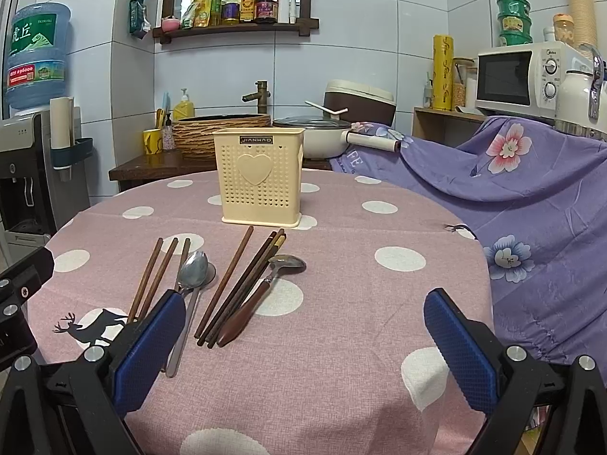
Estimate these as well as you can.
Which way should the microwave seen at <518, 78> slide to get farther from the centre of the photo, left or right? Right
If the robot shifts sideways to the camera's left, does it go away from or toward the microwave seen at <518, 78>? Away from
